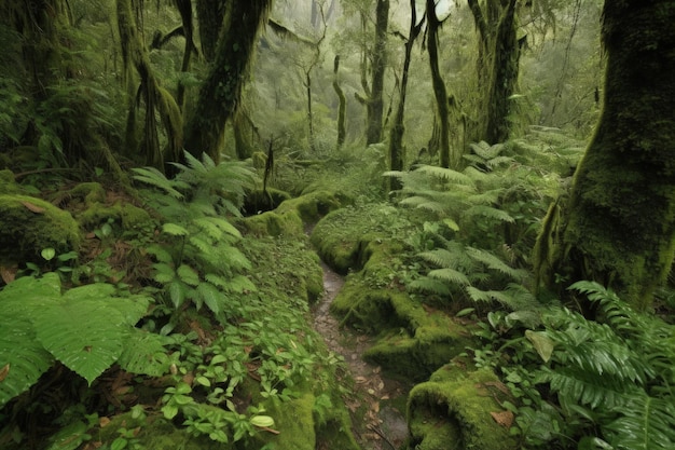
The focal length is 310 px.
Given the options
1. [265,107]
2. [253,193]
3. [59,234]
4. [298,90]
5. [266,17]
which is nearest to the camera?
[59,234]

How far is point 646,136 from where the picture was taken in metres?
2.68

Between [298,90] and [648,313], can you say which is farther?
[298,90]

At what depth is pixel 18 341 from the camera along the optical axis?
1544 millimetres

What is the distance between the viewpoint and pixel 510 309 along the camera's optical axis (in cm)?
367

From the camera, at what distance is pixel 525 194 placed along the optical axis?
4.82m

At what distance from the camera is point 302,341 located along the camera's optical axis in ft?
12.2

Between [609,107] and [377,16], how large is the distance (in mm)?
13268

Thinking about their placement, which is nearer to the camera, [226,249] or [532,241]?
[226,249]

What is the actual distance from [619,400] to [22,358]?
3.20m

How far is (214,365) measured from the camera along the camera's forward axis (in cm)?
260

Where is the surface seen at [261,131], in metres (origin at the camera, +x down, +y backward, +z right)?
(-5.21, -17.48, -4.22)

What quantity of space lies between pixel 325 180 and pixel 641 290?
33.0 ft

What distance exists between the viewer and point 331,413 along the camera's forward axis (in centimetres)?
302

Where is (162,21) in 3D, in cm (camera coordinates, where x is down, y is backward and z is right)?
(-600, -927, -516)

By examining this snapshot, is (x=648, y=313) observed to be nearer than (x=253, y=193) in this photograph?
Yes

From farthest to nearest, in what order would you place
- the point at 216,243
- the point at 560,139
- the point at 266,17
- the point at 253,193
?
the point at 253,193 → the point at 560,139 → the point at 266,17 → the point at 216,243

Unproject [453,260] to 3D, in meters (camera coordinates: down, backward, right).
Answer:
(0.50, -4.38, 1.61)

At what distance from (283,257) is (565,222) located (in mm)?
4224

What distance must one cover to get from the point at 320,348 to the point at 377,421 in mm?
1031

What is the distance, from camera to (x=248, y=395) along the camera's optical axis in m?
2.56

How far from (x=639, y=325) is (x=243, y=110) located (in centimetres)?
584

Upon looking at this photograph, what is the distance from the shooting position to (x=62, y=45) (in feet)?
13.4
